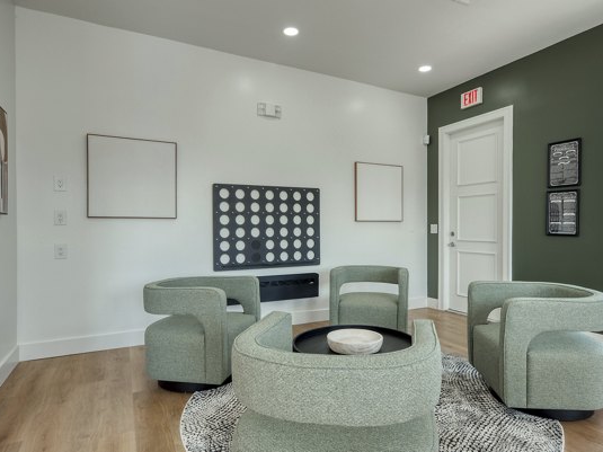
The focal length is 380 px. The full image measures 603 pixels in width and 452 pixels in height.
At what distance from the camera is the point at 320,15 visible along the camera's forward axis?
3.14 m

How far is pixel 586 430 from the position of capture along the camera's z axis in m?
1.97

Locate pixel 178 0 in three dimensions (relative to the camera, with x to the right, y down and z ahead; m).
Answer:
(-0.95, -1.75, 2.96)

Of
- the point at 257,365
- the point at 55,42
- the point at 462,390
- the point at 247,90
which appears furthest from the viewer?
the point at 247,90

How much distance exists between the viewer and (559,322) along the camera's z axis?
195 cm

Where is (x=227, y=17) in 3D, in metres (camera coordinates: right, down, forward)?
(-0.62, -1.75, 3.20)

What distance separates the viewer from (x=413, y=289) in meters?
4.95

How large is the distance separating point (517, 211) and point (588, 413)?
2303 millimetres

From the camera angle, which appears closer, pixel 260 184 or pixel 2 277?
pixel 2 277

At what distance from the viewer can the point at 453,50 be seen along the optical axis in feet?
12.2

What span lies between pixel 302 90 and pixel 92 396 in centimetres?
345

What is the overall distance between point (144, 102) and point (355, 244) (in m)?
2.70

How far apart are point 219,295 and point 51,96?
2314mm

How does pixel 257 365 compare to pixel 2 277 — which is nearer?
pixel 257 365

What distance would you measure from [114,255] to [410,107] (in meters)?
3.91

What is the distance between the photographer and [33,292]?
315 centimetres

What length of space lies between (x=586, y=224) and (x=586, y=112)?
101 centimetres

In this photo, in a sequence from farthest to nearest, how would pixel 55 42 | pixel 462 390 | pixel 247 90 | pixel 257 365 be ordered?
pixel 247 90, pixel 55 42, pixel 462 390, pixel 257 365

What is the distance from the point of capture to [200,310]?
2430 millimetres

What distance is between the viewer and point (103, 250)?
337cm

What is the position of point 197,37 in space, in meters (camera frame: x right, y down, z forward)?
(-0.96, -1.75, 3.55)

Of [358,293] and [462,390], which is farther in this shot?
[358,293]

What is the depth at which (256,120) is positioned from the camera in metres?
4.01
